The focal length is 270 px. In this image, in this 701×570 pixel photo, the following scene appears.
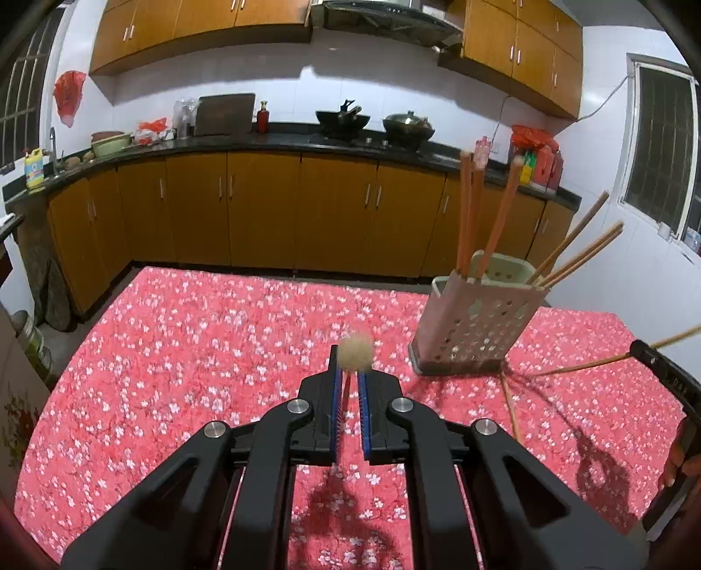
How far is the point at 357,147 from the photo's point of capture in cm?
122.9

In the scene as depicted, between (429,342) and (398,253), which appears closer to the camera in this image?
(429,342)

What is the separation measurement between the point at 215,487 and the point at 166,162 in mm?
1536

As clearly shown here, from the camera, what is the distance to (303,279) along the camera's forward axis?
155.2cm

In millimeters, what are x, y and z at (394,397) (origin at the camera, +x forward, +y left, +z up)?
(84, -15, -37)

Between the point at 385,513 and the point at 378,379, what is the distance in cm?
17.5

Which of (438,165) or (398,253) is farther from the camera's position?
(398,253)

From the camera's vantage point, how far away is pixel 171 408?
209 millimetres

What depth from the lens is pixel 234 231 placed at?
134.4 cm

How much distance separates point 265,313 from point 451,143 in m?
1.894

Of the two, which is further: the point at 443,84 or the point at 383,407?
the point at 443,84

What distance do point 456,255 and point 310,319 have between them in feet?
4.622

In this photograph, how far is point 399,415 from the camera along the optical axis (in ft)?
0.236

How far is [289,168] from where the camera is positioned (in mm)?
1191

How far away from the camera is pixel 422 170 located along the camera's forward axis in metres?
1.256

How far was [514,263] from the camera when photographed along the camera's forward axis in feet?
0.927

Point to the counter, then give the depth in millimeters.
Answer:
(277, 143), 1149 millimeters

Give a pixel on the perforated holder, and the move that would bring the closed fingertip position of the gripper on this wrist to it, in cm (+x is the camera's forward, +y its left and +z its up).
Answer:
[471, 327], offset (13.3, -12.9, -1.0)

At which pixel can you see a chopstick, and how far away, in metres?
[354,350], 0.113 metres

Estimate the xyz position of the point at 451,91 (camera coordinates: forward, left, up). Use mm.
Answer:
(1454, -718, 1360)
